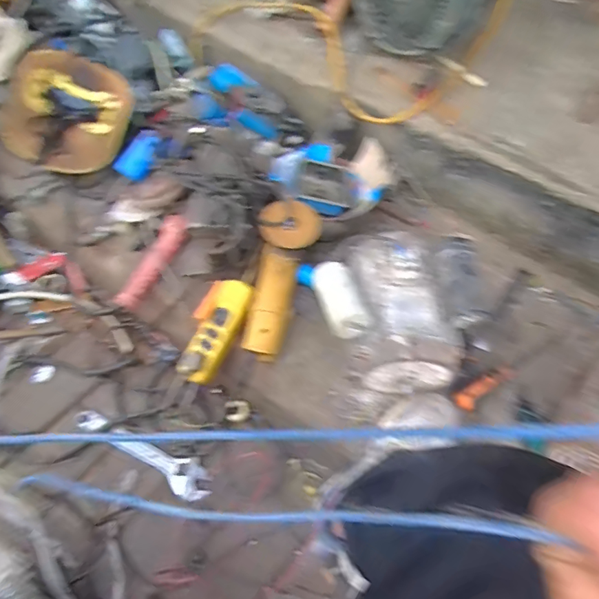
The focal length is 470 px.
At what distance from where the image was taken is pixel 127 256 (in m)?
0.947

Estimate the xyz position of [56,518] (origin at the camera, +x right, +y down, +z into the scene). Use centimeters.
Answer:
(-43.0, 38.9, 83.1)

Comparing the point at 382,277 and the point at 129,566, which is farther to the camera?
the point at 129,566

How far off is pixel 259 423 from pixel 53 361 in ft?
1.462

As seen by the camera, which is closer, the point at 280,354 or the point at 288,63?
the point at 280,354

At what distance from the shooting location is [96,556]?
2.652ft

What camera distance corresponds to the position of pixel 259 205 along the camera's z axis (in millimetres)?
873

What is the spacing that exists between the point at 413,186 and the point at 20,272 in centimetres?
89.1

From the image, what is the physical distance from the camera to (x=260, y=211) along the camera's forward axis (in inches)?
34.05

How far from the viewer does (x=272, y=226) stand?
0.858 metres

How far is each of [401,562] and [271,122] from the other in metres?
0.894

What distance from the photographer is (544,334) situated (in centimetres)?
86.4

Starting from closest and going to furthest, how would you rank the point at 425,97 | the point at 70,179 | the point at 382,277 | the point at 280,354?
the point at 382,277 → the point at 280,354 → the point at 425,97 → the point at 70,179

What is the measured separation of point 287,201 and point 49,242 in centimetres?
60.4

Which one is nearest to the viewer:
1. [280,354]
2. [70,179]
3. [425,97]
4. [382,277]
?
[382,277]

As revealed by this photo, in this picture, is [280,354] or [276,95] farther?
[276,95]

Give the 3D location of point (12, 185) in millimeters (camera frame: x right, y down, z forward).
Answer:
(-648, -257, 1058)

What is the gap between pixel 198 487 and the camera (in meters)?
0.852

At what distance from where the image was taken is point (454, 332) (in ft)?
2.205

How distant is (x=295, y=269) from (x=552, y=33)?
846mm

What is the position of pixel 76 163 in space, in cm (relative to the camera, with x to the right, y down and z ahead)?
(-48.2, -29.3, 101.0)

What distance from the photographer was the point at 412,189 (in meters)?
1.018

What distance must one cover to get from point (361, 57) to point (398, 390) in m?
0.678
